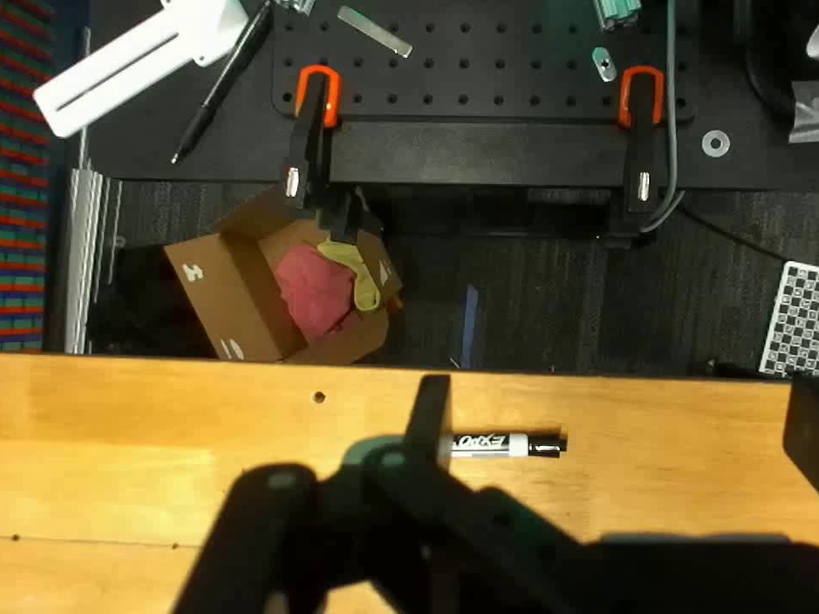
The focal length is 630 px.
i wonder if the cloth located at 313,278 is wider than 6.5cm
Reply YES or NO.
YES
